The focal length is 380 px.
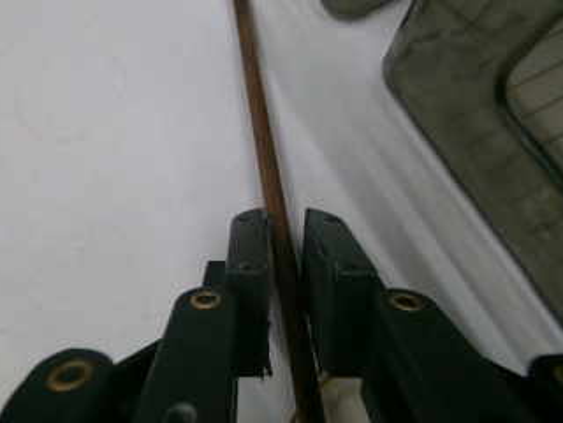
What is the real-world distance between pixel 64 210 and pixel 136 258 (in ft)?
0.094

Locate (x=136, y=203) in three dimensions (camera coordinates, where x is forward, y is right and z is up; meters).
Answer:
(0.115, -0.045, 0.002)

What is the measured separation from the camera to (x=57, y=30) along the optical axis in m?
0.134

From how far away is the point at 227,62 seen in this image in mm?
132

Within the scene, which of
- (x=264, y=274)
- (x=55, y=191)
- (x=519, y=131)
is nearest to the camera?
(x=264, y=274)

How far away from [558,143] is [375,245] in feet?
0.221

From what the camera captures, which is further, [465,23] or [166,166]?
[166,166]

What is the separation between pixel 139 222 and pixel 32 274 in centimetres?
3.5

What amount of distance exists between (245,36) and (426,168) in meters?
0.076

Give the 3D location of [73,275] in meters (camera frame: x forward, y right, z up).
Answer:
(0.108, -0.062, -0.019)

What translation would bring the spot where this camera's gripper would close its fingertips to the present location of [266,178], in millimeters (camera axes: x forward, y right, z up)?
(5, -3, 17)

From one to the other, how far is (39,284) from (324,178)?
0.300ft

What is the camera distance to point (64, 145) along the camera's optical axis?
0.395 feet

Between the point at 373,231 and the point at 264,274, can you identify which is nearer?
the point at 264,274

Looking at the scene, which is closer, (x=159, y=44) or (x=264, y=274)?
(x=264, y=274)

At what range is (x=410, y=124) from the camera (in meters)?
0.127

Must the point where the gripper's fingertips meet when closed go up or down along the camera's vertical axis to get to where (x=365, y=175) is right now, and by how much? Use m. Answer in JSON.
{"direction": "up", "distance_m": 0.018}

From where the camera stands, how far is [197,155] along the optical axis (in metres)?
0.121

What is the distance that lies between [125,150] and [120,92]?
0.023 metres

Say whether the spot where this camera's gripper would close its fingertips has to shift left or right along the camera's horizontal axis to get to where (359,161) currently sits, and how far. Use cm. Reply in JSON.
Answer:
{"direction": "right", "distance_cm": 2.6}

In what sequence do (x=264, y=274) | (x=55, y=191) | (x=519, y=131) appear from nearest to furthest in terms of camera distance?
(x=264, y=274) < (x=519, y=131) < (x=55, y=191)

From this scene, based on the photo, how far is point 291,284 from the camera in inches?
3.52

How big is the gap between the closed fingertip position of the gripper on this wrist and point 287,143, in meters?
0.030

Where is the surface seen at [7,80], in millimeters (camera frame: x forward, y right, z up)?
(127, -98, 47)

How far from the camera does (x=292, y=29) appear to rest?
13.7 cm

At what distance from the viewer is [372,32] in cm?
13.8

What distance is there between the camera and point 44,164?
0.387ft
